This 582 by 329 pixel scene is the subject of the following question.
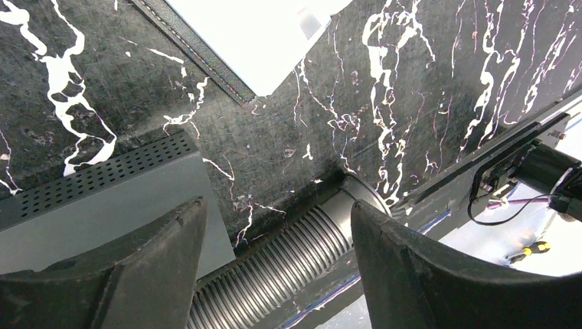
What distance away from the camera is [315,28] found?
189mm

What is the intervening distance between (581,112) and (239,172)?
2.010 feet

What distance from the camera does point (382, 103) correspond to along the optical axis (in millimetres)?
274

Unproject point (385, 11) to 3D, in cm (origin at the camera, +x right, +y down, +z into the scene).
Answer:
(6.4, -10.4, 22.5)

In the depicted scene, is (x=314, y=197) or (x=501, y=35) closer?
(x=314, y=197)

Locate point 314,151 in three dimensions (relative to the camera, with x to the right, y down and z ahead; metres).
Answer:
(0.018, -0.010, 0.260)

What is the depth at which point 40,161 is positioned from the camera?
159 mm

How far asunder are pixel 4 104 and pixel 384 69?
23.2 cm

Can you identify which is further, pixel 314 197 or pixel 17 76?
pixel 314 197

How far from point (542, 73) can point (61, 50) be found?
48.6 centimetres

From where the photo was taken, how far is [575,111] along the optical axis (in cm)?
53.2

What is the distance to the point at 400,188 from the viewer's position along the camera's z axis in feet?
1.196

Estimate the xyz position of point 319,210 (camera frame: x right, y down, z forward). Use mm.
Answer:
(23, 37, 267)

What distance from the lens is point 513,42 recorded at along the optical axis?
33.1 cm

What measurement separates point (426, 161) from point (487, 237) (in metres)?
0.390

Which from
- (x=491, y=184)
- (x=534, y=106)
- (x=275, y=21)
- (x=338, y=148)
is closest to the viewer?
(x=275, y=21)

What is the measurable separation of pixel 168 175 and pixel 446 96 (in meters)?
0.267

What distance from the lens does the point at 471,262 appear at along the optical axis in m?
0.078

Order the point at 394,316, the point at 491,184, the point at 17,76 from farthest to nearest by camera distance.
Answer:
the point at 491,184 → the point at 17,76 → the point at 394,316

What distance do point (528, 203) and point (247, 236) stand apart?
2.072 feet

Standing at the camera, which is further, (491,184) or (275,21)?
(491,184)

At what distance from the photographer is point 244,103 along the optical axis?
20.1cm

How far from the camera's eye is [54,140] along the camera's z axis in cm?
15.8
